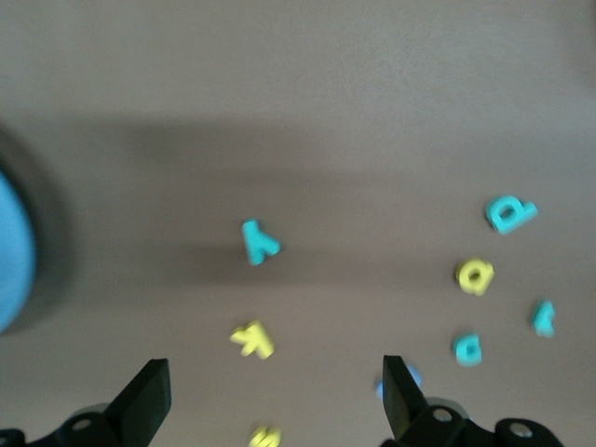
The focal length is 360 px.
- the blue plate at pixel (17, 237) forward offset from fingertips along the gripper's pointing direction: 10.2 cm.
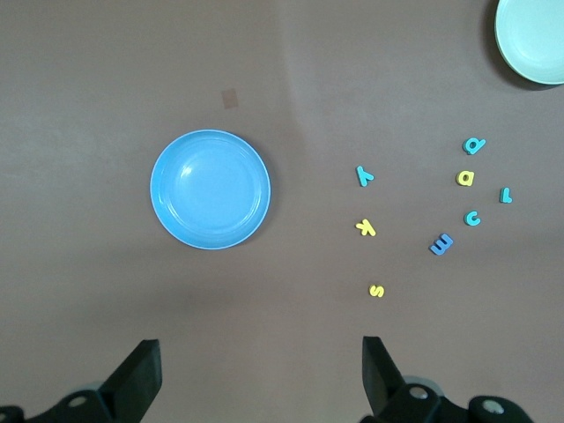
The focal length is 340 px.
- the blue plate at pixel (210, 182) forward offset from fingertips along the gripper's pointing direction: 42.2 cm.
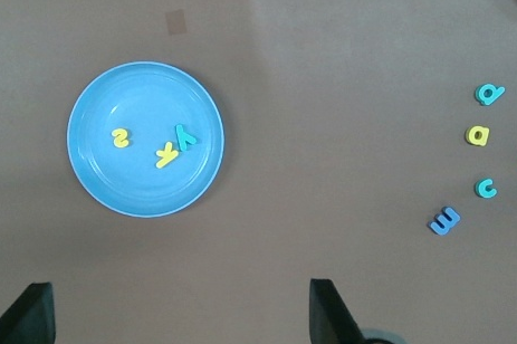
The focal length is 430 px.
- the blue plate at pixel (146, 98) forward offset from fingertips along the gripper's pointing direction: 40.1 cm.
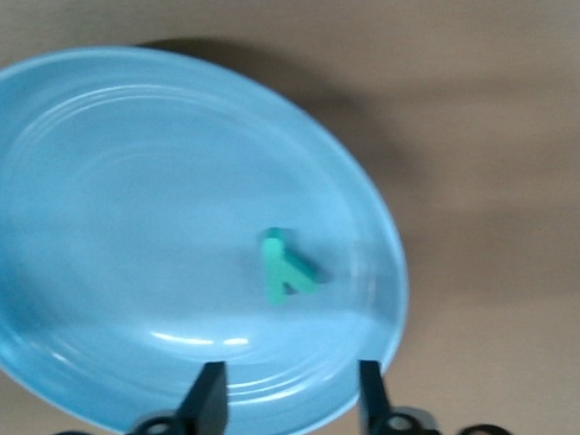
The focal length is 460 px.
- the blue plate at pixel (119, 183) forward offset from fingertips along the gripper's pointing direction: 2.8 cm.
